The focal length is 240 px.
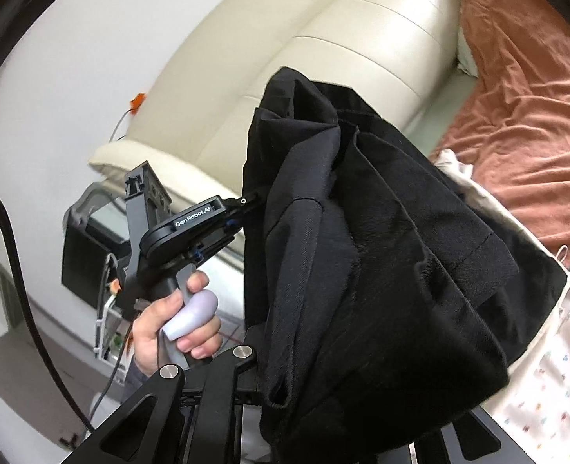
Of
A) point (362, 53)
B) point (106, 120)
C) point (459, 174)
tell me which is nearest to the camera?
point (459, 174)

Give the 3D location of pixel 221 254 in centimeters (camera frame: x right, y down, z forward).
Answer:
(-15.4, 5.4, 57.8)

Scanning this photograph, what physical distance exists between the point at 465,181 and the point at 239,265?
1.684ft

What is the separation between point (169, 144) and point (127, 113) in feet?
0.938

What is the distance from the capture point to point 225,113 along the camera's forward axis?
549 mm

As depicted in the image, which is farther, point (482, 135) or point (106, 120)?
point (106, 120)

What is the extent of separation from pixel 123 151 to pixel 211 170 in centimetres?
23.9

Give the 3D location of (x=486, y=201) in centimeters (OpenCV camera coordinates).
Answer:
(23.1, -3.9, 20.6)

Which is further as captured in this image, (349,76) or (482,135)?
(349,76)

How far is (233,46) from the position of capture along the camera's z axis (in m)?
0.498

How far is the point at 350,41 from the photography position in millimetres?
473

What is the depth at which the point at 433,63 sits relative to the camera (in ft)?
1.566

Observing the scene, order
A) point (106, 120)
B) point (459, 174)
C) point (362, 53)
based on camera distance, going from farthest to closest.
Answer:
1. point (106, 120)
2. point (362, 53)
3. point (459, 174)

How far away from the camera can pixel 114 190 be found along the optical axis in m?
0.507

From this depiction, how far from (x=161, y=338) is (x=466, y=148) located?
50.8cm

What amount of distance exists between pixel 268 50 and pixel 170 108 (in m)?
0.301

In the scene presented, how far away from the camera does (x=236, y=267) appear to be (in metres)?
0.591

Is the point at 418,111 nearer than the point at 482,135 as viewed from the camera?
No

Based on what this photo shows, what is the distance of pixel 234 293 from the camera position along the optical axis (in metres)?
0.516

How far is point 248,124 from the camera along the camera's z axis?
53.9 cm

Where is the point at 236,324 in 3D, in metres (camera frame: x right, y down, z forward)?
(-0.099, 0.185, 0.461)

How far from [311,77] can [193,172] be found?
366 millimetres

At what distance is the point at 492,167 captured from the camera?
9.85 inches
